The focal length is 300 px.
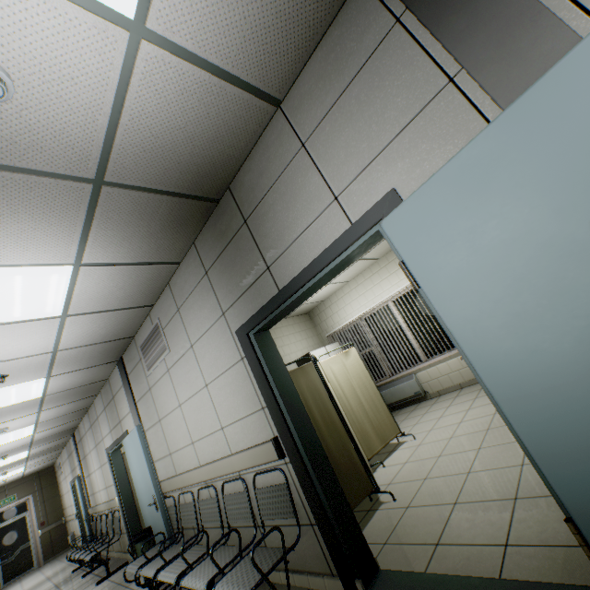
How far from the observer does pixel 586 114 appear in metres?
1.03

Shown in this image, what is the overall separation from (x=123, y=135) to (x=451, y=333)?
223 cm

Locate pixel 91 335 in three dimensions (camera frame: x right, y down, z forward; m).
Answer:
(-2.73, 0.54, 3.96)

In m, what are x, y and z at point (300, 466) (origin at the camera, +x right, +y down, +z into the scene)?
(0.04, 1.38, 2.39)

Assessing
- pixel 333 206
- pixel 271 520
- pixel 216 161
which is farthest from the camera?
pixel 271 520

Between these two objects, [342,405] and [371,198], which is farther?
[342,405]

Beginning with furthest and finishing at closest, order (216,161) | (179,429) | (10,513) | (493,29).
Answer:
(10,513)
(179,429)
(216,161)
(493,29)

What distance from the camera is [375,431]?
178 inches

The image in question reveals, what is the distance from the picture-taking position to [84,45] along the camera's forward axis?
1400 mm

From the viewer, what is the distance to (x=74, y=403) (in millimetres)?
6270

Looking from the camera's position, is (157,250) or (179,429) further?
(179,429)

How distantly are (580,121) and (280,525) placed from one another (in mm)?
3345

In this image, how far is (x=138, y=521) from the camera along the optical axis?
6.08 meters

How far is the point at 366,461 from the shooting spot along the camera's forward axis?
352cm

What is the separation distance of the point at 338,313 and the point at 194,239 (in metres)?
5.55

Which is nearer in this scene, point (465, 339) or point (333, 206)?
point (465, 339)

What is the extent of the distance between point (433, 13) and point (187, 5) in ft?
3.94

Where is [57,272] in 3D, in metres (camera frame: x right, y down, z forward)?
(-2.12, -0.20, 2.64)

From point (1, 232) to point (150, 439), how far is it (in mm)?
3750

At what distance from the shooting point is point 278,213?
2.30m

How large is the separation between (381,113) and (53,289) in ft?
10.4

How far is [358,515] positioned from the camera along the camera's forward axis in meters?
3.21

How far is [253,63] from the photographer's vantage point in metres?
1.82
